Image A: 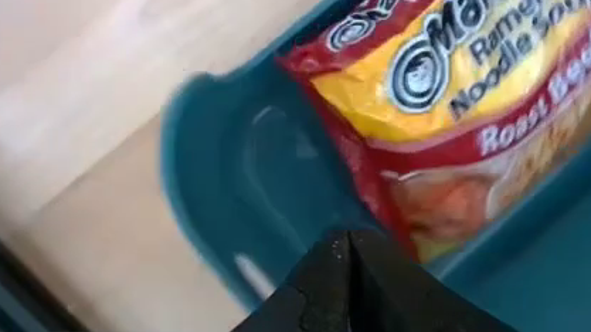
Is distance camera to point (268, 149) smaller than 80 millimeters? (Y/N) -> N.
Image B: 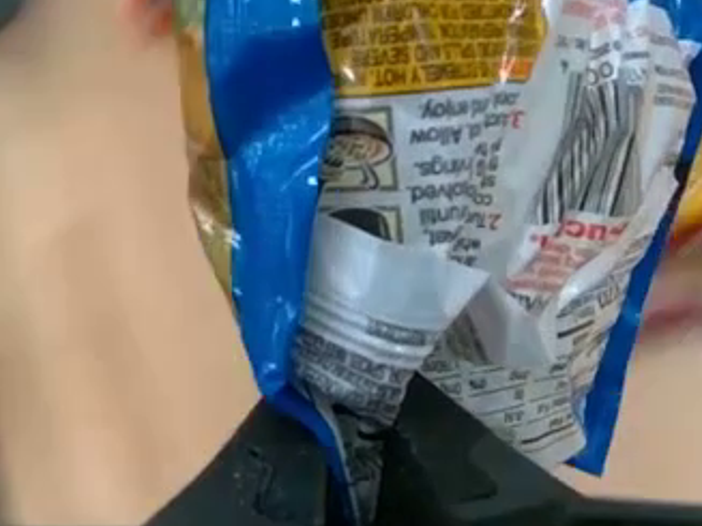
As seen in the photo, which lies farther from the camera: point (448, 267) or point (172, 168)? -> Point (172, 168).
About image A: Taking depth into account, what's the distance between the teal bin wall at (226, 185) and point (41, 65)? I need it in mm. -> 90 millimeters.
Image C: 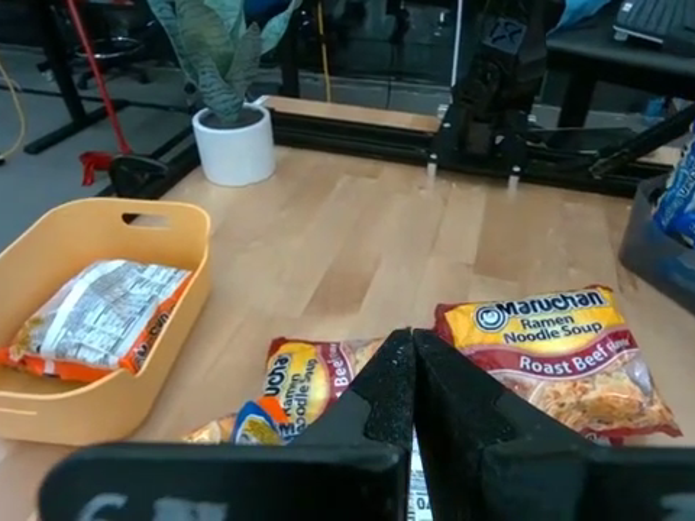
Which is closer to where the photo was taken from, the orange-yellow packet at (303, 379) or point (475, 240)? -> The orange-yellow packet at (303, 379).
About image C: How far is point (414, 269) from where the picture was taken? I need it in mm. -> 475 millimeters.
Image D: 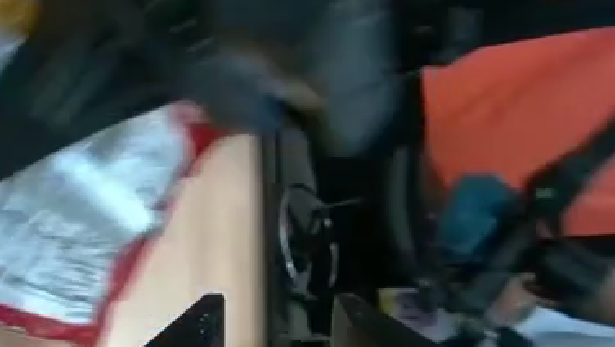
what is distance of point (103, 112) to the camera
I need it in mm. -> 145 millimeters.
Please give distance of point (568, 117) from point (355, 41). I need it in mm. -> 2386 millimeters.
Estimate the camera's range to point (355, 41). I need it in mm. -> 119 millimeters.
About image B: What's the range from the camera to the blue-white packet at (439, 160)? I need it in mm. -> 83 millimeters.
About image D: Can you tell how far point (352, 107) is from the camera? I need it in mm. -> 133 millimeters.
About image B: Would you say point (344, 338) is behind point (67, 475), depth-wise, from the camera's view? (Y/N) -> N.
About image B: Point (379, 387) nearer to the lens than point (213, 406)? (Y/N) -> Y.
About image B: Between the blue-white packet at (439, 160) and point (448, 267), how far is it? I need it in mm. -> 13 millimeters.
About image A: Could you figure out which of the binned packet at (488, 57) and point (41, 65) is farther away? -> Point (41, 65).
